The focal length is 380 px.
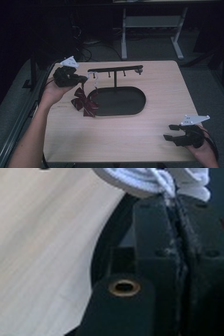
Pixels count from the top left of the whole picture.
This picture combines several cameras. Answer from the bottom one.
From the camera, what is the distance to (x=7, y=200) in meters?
0.353

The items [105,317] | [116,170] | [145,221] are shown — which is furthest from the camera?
[116,170]

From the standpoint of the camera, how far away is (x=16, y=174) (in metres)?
0.362

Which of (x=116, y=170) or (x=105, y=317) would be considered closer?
(x=105, y=317)

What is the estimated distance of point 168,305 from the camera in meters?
0.083

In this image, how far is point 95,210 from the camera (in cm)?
33.5

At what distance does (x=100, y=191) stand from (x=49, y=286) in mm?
94

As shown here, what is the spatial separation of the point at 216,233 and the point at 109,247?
0.720ft

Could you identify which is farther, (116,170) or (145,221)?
(116,170)

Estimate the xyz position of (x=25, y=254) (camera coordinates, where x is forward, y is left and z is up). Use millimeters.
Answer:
(330, 73, -1)

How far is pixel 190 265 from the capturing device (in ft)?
0.276

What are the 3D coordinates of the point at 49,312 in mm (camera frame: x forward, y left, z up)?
(308, 48, -46)

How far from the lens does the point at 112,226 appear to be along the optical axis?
303mm

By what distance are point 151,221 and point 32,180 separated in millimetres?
279

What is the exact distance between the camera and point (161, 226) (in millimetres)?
94

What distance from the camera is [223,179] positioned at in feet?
1.057

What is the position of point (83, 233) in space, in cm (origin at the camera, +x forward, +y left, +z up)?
(32.8, 2.4, 1.6)

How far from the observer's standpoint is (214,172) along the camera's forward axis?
325 mm

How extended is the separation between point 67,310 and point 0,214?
0.365ft

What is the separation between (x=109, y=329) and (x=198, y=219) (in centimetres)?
4.4

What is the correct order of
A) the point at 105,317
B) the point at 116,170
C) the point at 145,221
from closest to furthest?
the point at 105,317 < the point at 145,221 < the point at 116,170

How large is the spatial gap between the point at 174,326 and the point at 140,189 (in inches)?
2.37
